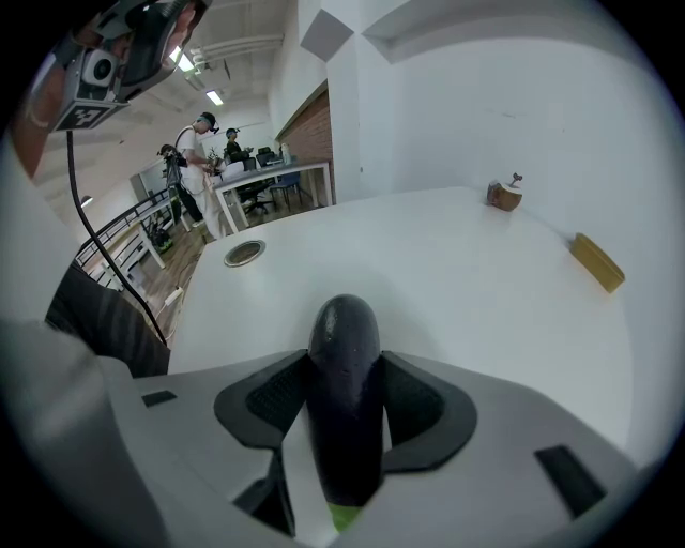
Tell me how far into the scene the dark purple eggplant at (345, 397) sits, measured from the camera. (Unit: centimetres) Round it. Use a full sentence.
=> The range from the camera to the dark purple eggplant at (345, 397) is 8 centimeters.
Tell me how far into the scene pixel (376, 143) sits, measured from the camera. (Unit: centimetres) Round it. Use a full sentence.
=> The range from the camera to pixel (376, 143) is 75 centimeters.
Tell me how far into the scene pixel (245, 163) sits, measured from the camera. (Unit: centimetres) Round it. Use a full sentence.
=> The range from the camera to pixel (245, 163) is 239 centimeters.
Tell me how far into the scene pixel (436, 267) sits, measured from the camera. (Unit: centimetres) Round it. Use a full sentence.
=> The range from the camera to pixel (436, 267) is 18 centimeters.
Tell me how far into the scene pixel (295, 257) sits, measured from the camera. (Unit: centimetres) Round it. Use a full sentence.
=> The range from the camera to pixel (295, 257) is 21 centimeters.
